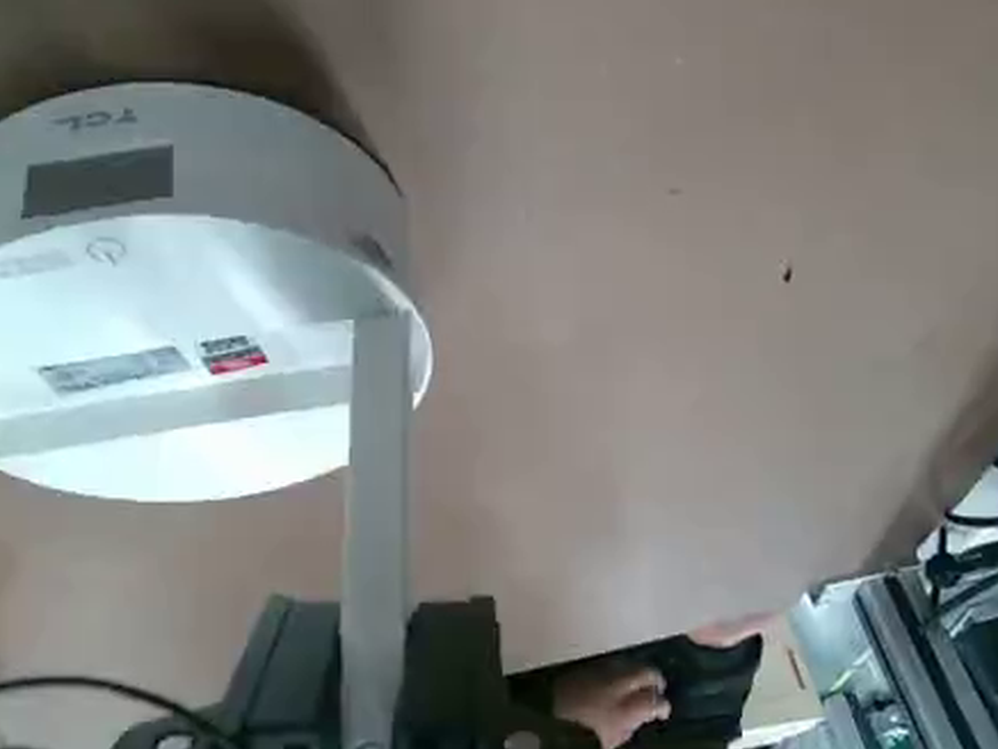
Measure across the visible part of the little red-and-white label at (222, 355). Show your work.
Actual size: about 1.4 cm
Edges: (201, 359), (260, 350)
Apparent size = sqrt((260 - 201)^2 + (359 - 350)^2) = 60 px
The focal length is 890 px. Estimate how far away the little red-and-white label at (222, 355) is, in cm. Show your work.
Distance from the camera = focal length * actual size / apparent size = 890 * 1.4 / 60 = 20.8 cm
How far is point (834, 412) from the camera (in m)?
0.374
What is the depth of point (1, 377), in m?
0.195
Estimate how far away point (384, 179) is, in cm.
20.8
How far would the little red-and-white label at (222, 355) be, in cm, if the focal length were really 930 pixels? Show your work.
Distance from the camera = focal length * actual size / apparent size = 930 * 1.4 / 60 = 21.7 cm
